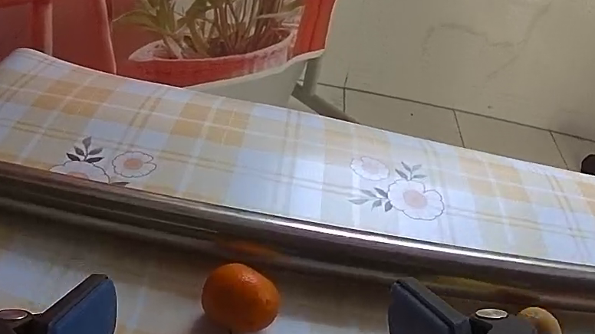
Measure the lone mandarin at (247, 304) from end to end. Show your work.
Physical size ≈ 3.7 cm
Endpoints: (205, 282), (274, 319)
Size in pixels = sqrt((274 - 205)^2 + (319 - 282)^2) = 78 px
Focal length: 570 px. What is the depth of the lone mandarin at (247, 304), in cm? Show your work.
Depth = focal length * physical size / size in pixels = 570 * 3.7 / 78 = 27.0 cm
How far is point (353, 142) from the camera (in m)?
0.43
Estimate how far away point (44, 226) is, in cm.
30.6
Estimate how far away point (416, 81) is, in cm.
140.2
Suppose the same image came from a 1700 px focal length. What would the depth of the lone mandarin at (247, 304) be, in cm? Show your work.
Depth = focal length * physical size / size in pixels = 1700 * 3.7 / 78 = 80.6 cm
